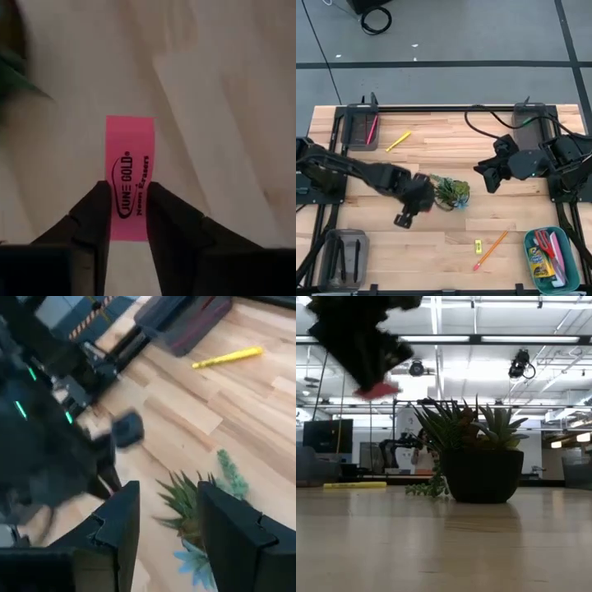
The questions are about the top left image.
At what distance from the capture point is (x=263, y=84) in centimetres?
24.0

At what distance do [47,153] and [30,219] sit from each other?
55 mm

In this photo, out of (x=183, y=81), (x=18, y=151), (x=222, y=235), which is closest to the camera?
(x=222, y=235)

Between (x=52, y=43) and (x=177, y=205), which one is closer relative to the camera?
(x=177, y=205)

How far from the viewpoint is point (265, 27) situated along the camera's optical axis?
0.242 meters

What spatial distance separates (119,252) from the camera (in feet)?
0.710

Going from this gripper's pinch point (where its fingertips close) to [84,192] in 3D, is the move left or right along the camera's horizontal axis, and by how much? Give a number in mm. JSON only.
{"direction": "left", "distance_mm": 46}

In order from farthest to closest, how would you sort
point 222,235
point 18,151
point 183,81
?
point 183,81, point 18,151, point 222,235

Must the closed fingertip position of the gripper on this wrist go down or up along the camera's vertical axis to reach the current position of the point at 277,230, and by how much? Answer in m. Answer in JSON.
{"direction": "down", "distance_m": 0.049}

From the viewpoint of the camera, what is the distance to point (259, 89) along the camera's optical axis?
0.240 m

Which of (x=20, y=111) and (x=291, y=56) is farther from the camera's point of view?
(x=291, y=56)

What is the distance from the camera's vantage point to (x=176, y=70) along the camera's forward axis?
22.8 cm

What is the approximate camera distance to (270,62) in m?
0.242

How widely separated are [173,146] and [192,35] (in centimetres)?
9.4

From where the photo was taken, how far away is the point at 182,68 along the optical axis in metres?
0.229

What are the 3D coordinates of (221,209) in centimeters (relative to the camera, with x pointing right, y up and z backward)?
(6.0, -5.1, -23.1)

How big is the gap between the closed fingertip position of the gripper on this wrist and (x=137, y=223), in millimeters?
11

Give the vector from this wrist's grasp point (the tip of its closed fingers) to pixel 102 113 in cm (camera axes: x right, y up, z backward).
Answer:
(-3.1, 4.8, -10.7)

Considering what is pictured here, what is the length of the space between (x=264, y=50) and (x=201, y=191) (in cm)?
13.0

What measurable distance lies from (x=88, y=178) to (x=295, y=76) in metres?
0.195

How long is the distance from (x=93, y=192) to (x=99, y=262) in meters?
0.033

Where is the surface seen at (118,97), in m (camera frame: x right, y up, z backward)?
(-0.025, 0.042, -0.219)

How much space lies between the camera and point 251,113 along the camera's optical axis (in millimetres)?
238

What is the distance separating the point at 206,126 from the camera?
23.1 centimetres

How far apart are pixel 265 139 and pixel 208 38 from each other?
97 mm

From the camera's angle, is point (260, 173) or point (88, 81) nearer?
point (88, 81)

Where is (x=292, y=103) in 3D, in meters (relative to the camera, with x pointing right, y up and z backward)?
(0.121, 0.037, -0.244)
